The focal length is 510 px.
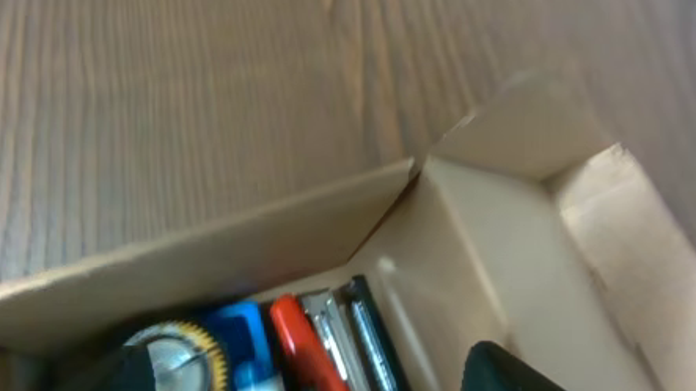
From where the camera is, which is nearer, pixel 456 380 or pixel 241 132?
pixel 456 380

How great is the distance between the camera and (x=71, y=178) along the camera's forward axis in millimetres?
223

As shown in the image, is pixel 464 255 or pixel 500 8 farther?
pixel 500 8

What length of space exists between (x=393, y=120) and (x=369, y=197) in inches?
5.04

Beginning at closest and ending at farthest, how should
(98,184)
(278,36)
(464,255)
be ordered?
(464,255)
(98,184)
(278,36)

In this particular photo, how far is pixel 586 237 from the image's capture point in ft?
0.808

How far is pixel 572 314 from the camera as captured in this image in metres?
0.188

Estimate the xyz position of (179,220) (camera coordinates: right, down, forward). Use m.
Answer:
(-0.077, 0.011, 0.227)

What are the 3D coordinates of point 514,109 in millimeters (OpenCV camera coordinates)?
(49, -26, 156)

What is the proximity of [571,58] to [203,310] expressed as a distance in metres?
0.254

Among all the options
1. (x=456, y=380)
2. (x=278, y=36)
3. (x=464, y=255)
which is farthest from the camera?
(x=278, y=36)

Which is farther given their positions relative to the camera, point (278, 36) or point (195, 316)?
point (278, 36)

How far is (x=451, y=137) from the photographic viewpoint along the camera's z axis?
153 mm

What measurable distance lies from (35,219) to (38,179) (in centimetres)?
1.9

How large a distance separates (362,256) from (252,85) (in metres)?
0.109

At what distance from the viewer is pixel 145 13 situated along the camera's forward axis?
0.265 meters

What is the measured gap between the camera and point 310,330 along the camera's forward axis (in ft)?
0.661

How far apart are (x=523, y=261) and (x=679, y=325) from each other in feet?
0.339

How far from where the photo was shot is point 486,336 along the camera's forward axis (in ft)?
0.479

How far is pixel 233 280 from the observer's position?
0.589 feet

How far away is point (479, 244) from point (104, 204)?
165 millimetres

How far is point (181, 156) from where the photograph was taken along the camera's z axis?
0.239 m

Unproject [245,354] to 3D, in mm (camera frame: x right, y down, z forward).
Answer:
(-38, 59, 187)
